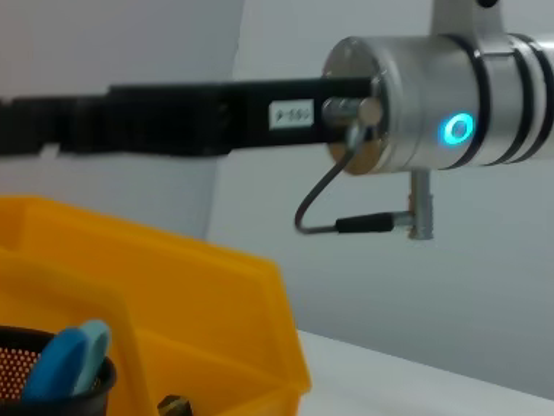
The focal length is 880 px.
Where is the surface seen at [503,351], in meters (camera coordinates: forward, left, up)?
(0.852, -0.218, -0.138)

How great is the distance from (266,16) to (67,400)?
632 millimetres

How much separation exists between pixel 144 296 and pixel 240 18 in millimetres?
418

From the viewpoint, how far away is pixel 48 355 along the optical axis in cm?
28.6

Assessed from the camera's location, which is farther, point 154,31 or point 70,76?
point 154,31

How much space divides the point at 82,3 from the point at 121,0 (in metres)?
0.05

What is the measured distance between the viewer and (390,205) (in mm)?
854

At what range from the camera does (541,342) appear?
33.33 inches

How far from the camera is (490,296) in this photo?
848 millimetres

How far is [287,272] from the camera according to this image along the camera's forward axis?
0.88 m

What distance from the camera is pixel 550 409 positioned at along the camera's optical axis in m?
0.72

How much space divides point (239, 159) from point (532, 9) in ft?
1.01

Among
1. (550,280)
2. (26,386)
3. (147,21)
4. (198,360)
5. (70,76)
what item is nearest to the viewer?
(26,386)

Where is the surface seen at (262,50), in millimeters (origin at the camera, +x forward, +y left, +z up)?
(863, 14, 153)

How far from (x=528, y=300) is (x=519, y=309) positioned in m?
0.01

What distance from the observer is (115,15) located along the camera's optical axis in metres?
0.66

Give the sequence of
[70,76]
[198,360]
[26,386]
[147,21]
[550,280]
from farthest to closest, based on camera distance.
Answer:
[550,280] > [147,21] > [70,76] > [198,360] > [26,386]

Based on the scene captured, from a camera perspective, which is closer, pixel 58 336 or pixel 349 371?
pixel 58 336

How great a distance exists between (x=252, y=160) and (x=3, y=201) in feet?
1.22

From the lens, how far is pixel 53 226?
54.6cm

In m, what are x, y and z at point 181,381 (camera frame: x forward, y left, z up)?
(0.501, 0.055, -0.099)

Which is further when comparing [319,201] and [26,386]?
[319,201]

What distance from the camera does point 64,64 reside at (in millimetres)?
616
